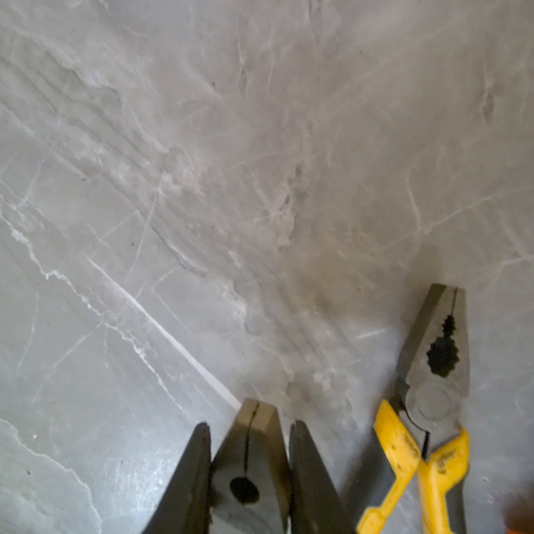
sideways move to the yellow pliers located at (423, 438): 7.2 cm right
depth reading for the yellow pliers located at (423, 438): 12.2 cm
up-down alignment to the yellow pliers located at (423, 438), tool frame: 2.4 cm down
